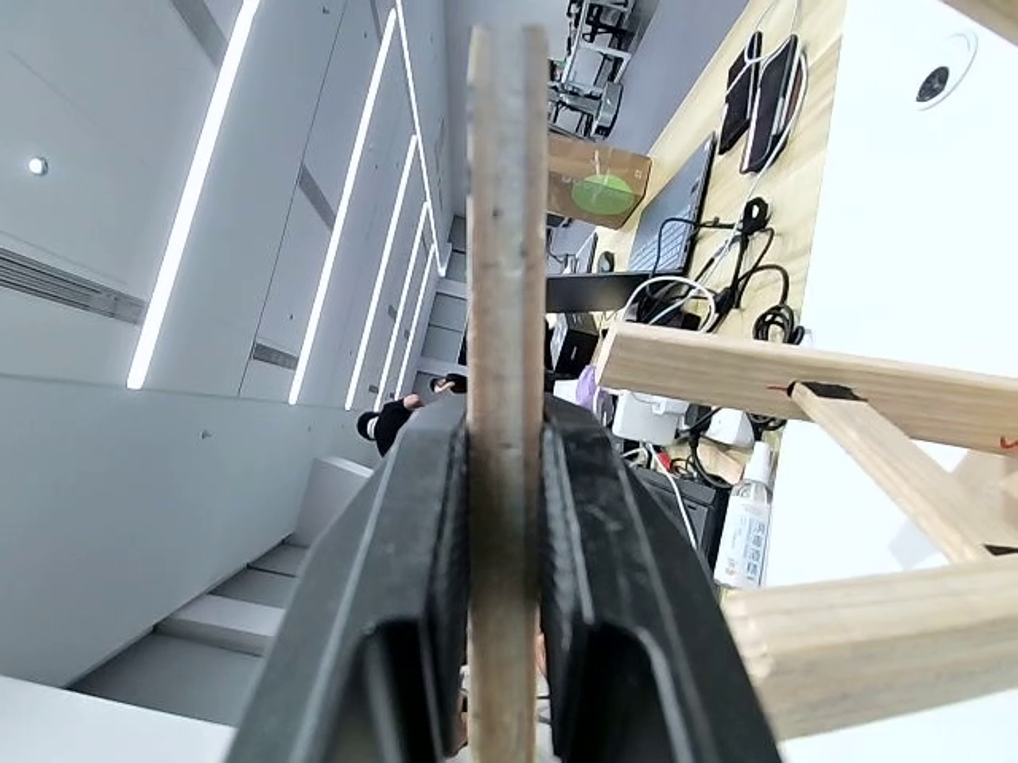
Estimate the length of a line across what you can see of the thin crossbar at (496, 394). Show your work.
True span ≈ 1.2 cm
Edge pixels: (468, 394), (543, 394)
Span in the image = 543 - 468 = 75 px
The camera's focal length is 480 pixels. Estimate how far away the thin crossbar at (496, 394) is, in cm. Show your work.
Distance = focal length × true span / span in the image = 480 × 1.2 / 75 = 7.7 cm
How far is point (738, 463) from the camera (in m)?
0.526
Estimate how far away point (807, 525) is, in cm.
41.3
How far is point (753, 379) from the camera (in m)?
0.268
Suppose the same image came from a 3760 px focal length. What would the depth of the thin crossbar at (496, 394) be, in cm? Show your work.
Distance = focal length × true span / span in the image = 3760 × 1.2 / 75 = 60.2 cm
